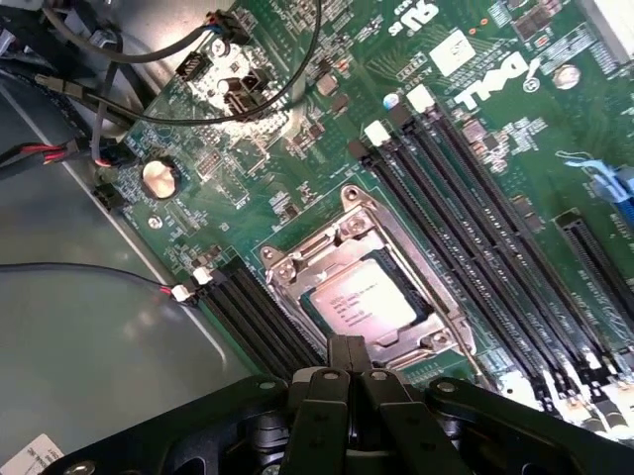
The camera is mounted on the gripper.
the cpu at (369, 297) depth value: 191 mm
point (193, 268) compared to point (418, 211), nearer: point (418, 211)
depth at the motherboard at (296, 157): 185 mm
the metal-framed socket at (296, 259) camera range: 199 mm
